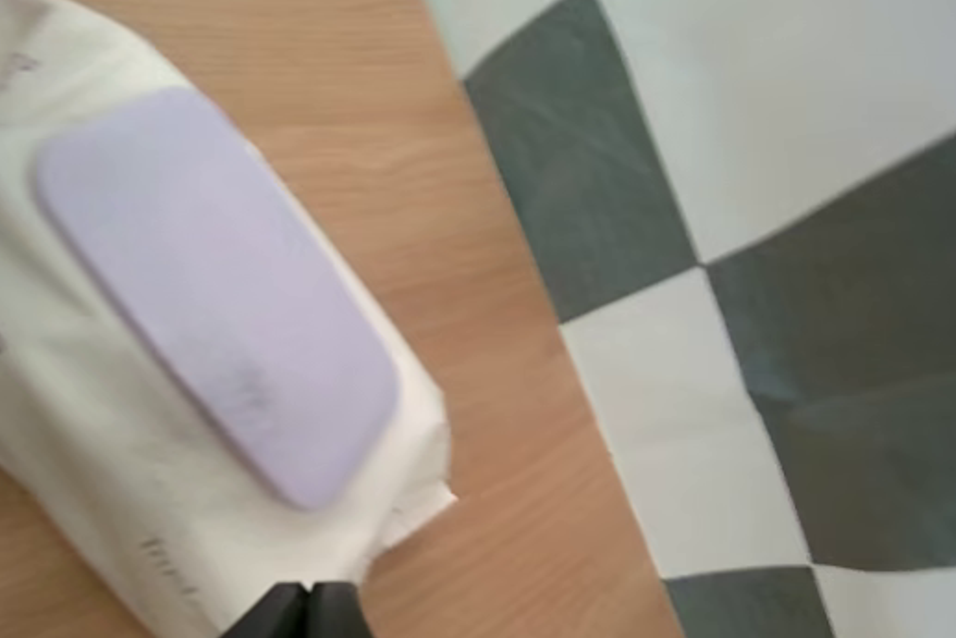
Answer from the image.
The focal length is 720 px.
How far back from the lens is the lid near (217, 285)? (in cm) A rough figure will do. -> 19
